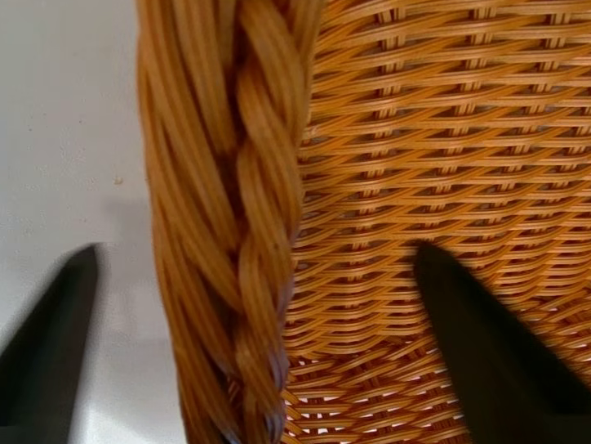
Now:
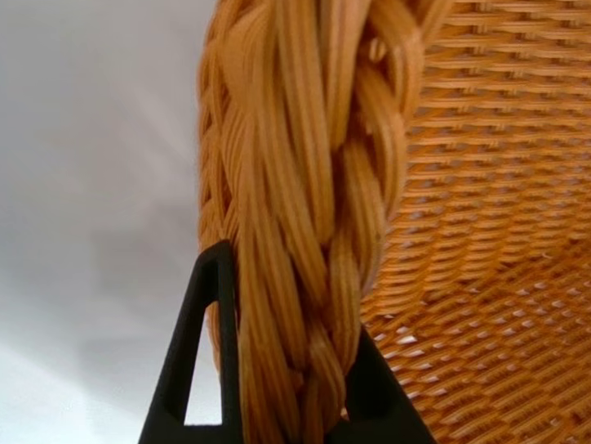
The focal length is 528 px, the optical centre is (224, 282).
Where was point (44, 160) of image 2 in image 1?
[142, 224]
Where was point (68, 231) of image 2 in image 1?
[158, 301]
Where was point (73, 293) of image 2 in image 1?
[153, 366]
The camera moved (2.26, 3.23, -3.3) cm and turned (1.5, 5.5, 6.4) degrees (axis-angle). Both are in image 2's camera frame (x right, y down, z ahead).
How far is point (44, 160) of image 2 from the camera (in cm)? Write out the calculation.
Same point in image 1: (142, 224)
Lens distortion: small
With the camera's turn undone = (142, 224) rotated by (-1.5, -5.5, -6.4) degrees = (84, 249)
Shift in y = 249 − 160 = 89 px
Pixels from centre = 249 − 282 = -33 px
Depth = (focal length × move down − pixels from centre × move ahead) / shift = (528 × 3.23 − (-33) × (-3.3)) / 89 = (1705.44 − 108.9) / 89 = 1596.54 / 89 = 17.9 cm
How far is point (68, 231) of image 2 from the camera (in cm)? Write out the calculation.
Same point in image 1: (158, 301)
Lens distortion: small
With the camera's turn undone = (158, 301) rotated by (-1.5, -5.5, -6.4) degrees = (109, 326)
Shift in y = 326 − 231 = 95 px
Pixels from centre = 326 − 282 = 44 px
Depth = (focal length × move down − pixels from centre × move ahead) / shift = (528 × 3.23 − 44 × (-3.3)) / 95 = (1705.44 − (-145.2)) / 95 = 1850.64 / 95 = 19.5 cm
